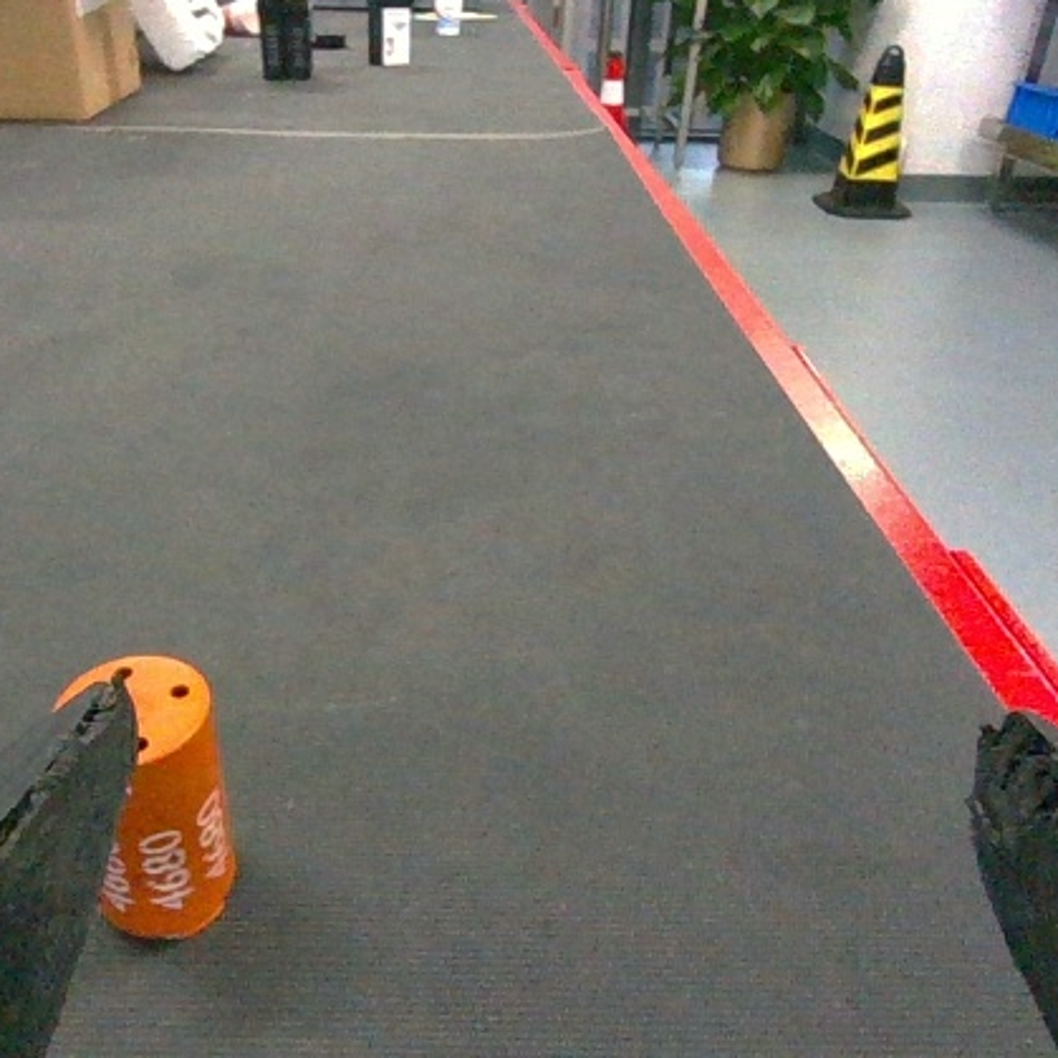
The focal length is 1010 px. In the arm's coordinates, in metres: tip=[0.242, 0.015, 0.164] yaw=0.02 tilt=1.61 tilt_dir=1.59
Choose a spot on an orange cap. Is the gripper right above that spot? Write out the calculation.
Orange cap: pixel (162, 804)
Spot straight below the gripper: below the image
Offset right in the image ≈ -0.086 m
Offset up in the image ≈ 0.126 m
Image right, in the arm's axes = (cos(yaw), sin(yaw)) = (cos(0.02), sin(0.02)) = (1.000, 0.020)
Image up, in the arm's axes = (-sin(yaw), cos(yaw)) = (-0.020, 1.000)
Move = offset right × image right + offset up × image up = -0.086 × (1.000, 0.020) + 0.126 × (-0.020, 1.000) = (-0.089, 0.124) m
Target = tip + move = (0.242, 0.015) + (-0.089, 0.124) = (0.153, 0.139) m
Length of the move = √((-0.089)² + 0.124²) = 0.153 m
Lined up (within 0.02 m)? 0.153 ≥ 0.02, so no
